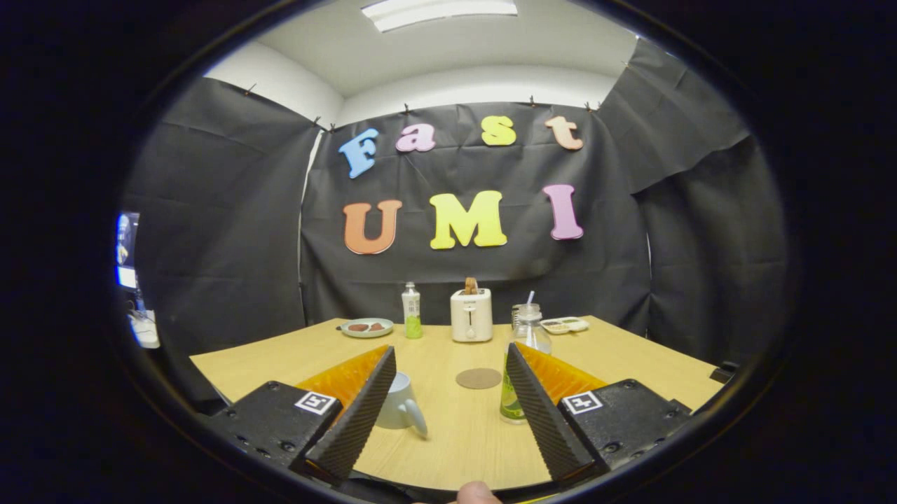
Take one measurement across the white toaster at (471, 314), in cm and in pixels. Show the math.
Actual size ≈ 12.1 cm
Endpoints: (450, 316), (491, 314)
Size in pixels = √((491 - 450)² + (316 - 314)²) = 41 px
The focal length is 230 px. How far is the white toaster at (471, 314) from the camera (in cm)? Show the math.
Depth = focal length · actual size / size in pixels = 230 · 12.1 / 41 = 67.9 cm
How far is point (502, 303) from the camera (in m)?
0.916
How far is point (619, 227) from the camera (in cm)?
81.9
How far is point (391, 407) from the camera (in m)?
0.220
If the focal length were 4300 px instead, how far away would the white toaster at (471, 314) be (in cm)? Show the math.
Depth = focal length · actual size / size in pixels = 4300 · 12.1 / 41 = 1269.0 cm
